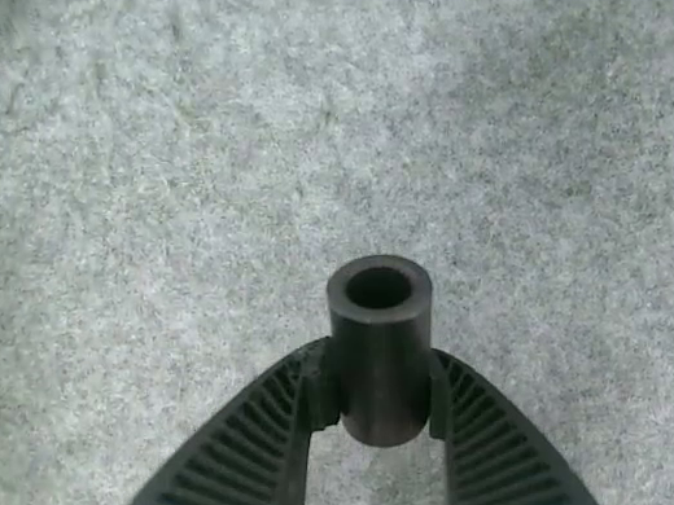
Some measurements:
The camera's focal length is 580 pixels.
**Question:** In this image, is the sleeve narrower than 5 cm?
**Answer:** yes

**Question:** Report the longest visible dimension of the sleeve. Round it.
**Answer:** approximately 4 cm

